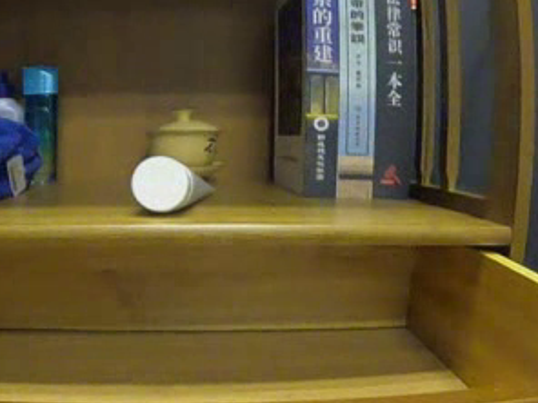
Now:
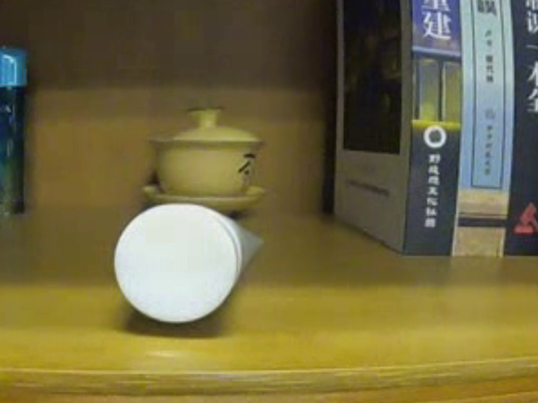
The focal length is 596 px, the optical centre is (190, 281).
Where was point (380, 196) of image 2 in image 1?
[293, 163]
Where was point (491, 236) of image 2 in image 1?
[363, 186]
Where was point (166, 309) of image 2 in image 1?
[155, 204]
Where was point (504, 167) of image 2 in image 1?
[369, 142]
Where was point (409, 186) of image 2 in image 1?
[306, 155]
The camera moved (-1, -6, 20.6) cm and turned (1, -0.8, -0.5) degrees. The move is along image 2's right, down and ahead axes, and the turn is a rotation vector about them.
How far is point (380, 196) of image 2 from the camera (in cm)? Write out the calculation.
Match in image 1: (293, 163)
Lens distortion: too large to triangulate
Estimated depth ≈ 35.4 cm
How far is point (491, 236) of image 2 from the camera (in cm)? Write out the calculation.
Match in image 1: (363, 186)
Lens distortion: too large to triangulate
Estimated depth ≈ 31.6 cm
